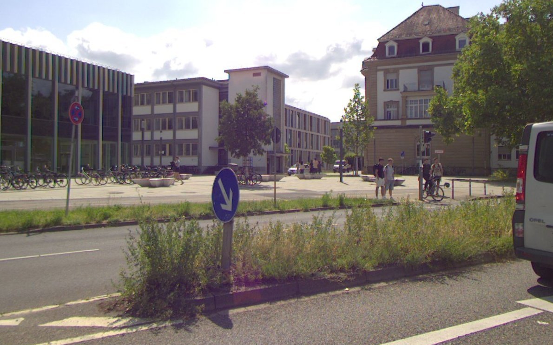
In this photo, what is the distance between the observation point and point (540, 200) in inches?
200

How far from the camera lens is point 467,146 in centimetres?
5509

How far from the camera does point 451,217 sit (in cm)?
775

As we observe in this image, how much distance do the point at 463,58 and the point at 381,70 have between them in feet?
69.2

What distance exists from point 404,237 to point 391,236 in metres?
0.32

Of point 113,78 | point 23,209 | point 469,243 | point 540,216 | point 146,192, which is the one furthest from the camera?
point 113,78

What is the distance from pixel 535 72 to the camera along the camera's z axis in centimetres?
3651

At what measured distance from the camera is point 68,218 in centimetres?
1128

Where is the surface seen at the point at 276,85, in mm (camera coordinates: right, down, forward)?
(-30, -11233, 60683)

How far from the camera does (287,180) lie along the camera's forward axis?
28.6m

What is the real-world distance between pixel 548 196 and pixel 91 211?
1059 centimetres

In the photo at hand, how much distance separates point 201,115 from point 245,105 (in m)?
28.5

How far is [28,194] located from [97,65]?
2790 centimetres

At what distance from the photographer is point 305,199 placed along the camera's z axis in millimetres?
16087

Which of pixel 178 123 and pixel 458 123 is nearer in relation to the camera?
pixel 458 123

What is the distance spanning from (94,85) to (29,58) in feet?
22.0

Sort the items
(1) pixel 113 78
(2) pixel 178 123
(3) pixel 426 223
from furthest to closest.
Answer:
(2) pixel 178 123
(1) pixel 113 78
(3) pixel 426 223

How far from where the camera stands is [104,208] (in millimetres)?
12192

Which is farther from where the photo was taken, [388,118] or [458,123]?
[388,118]

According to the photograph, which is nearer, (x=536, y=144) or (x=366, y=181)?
(x=536, y=144)

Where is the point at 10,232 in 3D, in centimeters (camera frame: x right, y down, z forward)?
(-587, 127, 997)

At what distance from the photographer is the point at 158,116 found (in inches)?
2276

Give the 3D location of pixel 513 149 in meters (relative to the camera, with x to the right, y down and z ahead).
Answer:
(2.75, -0.26, 5.39)
